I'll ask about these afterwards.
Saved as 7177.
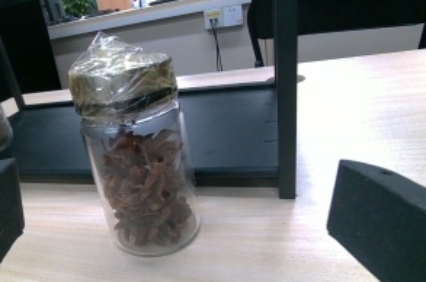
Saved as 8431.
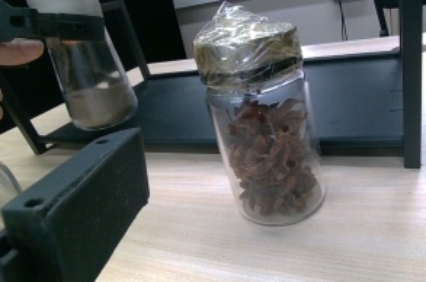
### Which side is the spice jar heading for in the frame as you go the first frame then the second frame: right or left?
right

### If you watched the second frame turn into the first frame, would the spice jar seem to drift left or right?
left

